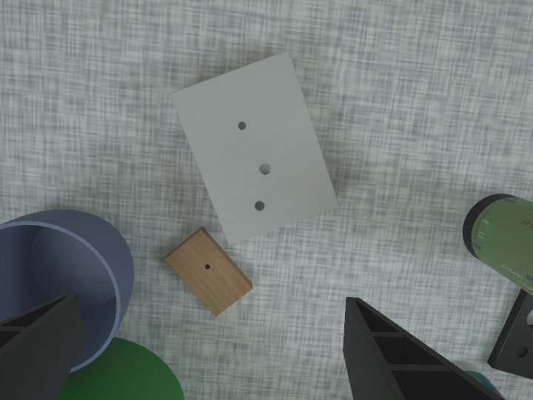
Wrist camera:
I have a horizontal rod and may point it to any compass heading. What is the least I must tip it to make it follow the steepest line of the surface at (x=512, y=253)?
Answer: 90°
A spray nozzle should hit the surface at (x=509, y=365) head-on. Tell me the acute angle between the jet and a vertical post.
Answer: 0°
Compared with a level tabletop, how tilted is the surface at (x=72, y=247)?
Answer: 0°
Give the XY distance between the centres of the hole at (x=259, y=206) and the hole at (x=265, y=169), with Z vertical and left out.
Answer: 1 inch
